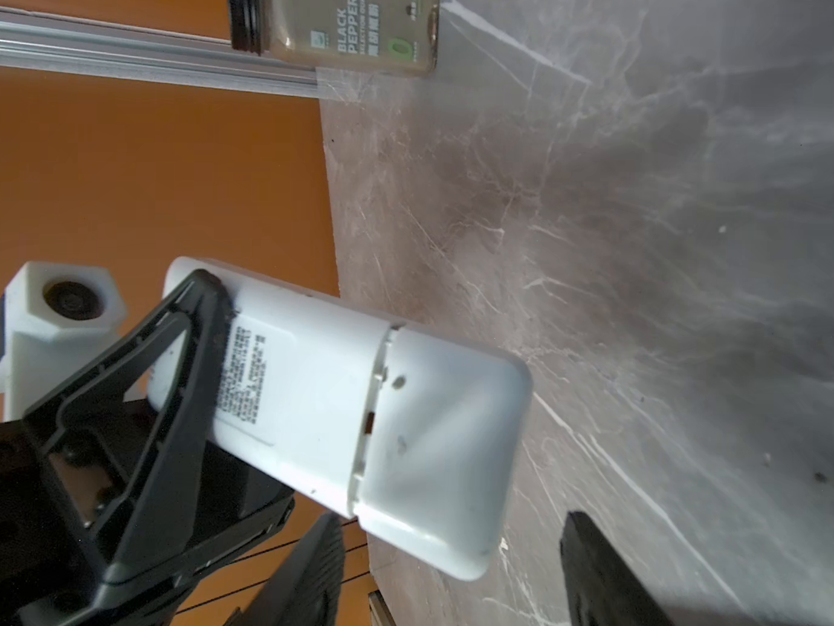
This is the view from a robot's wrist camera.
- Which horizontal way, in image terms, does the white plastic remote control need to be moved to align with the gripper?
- Right.
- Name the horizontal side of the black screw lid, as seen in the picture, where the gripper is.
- Right.
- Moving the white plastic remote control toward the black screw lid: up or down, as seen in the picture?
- Up.
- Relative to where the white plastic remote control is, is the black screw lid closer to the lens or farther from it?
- Farther.
